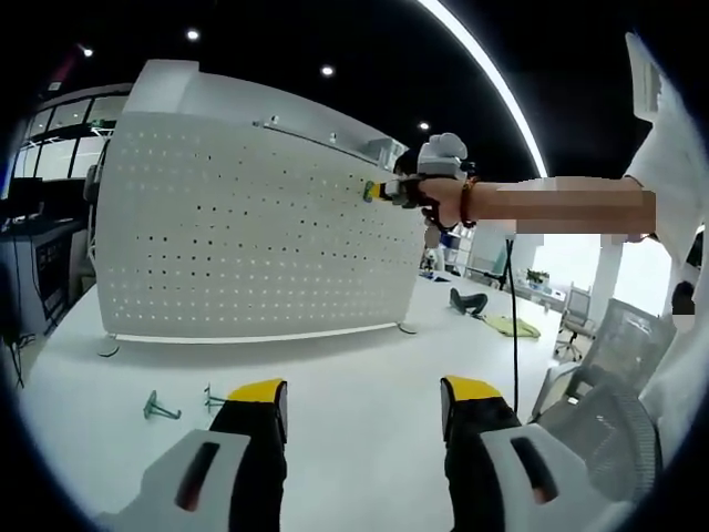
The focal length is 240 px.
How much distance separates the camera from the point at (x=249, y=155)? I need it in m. 0.30 m
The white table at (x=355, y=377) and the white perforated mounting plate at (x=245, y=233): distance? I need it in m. 0.30 m
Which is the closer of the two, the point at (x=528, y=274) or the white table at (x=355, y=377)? the white table at (x=355, y=377)
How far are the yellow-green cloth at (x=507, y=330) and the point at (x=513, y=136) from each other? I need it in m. 3.51 m
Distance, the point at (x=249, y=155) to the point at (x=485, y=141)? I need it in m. 4.14 m
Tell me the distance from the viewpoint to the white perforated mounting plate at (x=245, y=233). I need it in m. 0.34 m
